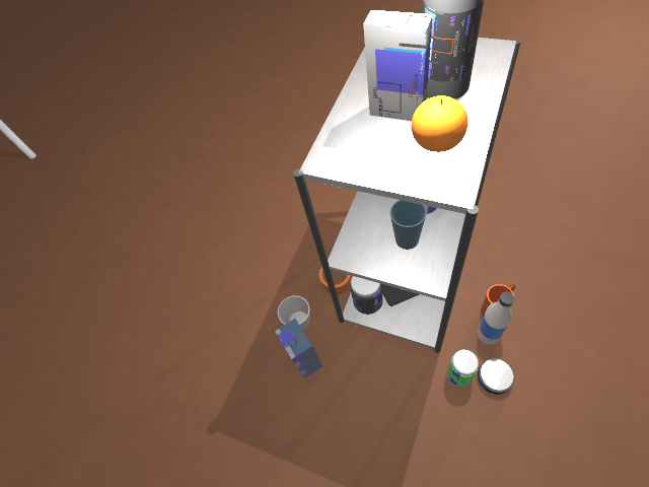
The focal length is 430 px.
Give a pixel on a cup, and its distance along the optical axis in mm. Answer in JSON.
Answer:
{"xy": [294, 310], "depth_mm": 1249}

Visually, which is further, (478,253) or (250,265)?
(250,265)

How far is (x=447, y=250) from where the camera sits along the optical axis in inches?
36.55

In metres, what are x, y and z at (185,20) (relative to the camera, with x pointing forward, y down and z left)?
(2.230, -1.159, 0.725)

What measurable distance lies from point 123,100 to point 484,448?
1949 mm

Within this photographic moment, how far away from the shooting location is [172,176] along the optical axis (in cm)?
163.6

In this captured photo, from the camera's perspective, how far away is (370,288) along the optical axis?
1.11 meters

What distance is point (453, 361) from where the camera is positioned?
1.00m

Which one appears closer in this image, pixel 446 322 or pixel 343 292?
pixel 446 322

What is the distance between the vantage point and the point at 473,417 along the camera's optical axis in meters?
1.04

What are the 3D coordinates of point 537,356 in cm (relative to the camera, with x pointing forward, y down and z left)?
(109.3, 29.4, -55.4)

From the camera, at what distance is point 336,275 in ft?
4.28

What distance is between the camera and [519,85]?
5.340 feet

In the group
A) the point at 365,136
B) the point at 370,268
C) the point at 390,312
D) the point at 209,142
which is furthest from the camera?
the point at 209,142

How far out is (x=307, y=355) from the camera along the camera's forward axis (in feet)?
3.43

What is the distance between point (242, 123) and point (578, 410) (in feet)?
4.88

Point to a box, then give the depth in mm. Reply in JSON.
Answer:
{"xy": [397, 62], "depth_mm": 633}

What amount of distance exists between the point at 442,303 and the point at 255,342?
1.791 ft

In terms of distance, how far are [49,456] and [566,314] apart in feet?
4.71

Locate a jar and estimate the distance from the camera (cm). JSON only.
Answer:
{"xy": [366, 295], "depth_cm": 110.5}
